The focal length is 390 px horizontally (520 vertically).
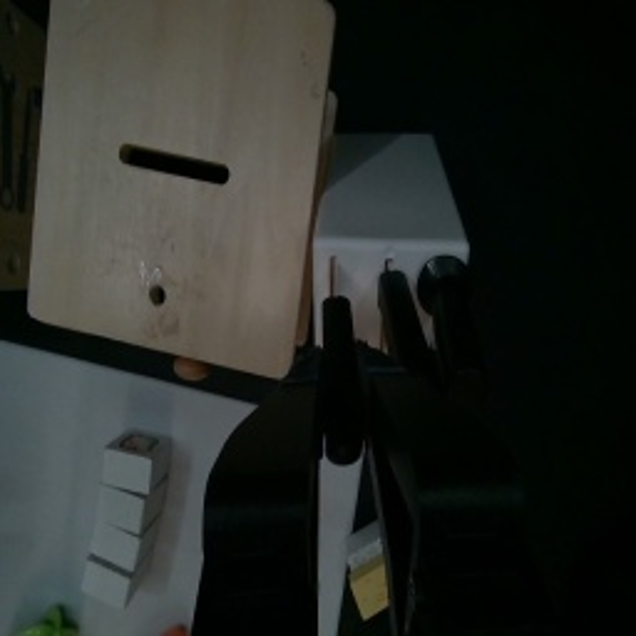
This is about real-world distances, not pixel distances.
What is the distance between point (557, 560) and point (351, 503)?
6.55 inches

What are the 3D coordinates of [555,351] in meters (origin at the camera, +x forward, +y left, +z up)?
(0.296, -0.182, -0.018)

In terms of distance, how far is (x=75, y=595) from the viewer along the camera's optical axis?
0.336 meters

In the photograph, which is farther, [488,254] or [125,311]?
[488,254]

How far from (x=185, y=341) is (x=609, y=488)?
326 millimetres

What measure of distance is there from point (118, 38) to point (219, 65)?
2.12 inches

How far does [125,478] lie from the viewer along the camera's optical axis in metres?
0.286

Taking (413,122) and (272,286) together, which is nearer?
(272,286)

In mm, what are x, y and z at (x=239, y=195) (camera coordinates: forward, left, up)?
(198, 40, 47)

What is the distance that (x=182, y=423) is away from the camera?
1.048 ft

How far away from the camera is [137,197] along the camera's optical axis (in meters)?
0.202

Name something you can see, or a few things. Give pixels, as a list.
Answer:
- cleaver handle (450,299)
- thinner handle (391,304)

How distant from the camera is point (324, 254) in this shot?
180 mm

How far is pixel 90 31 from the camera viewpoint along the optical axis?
0.643 ft

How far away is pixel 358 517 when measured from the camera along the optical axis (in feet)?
1.051

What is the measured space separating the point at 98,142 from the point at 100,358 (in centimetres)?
16.8

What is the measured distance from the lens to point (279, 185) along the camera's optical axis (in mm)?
196

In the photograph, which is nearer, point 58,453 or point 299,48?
point 299,48
